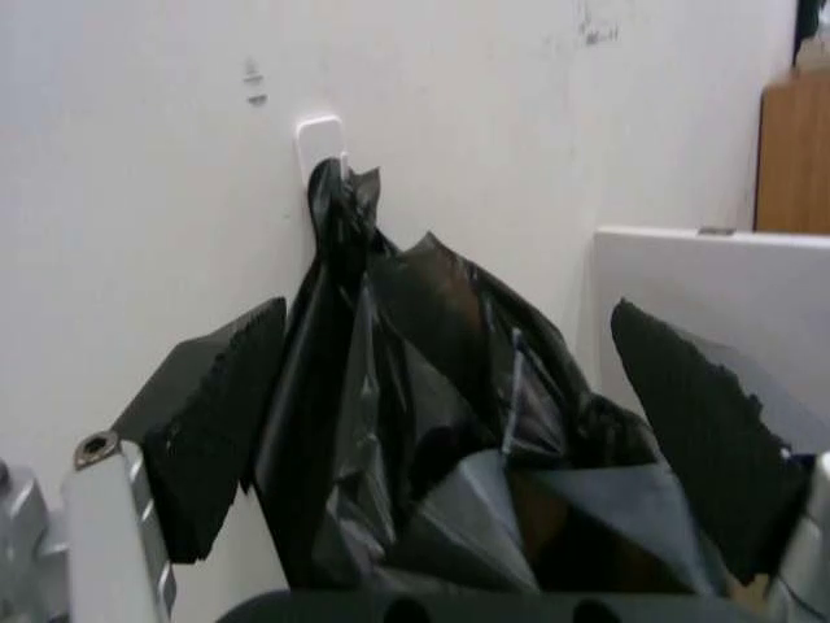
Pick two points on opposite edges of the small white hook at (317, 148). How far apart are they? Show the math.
Physical size: about 5.0 cm
Endpoints: (297, 153), (346, 143)
Size in the image = sqrt((346 - 297)^2 + (153 - 143)^2) = 50 px
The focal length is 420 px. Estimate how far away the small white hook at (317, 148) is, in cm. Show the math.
Depth = focal length * physical size / size in the image = 420 * 5.0 / 50 = 42.0 cm
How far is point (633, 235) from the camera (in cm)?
68.4
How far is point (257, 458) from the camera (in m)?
0.359
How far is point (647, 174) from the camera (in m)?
0.867
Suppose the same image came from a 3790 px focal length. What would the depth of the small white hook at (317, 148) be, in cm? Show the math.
Depth = focal length * physical size / size in the image = 3790 * 5.0 / 50 = 379.0 cm
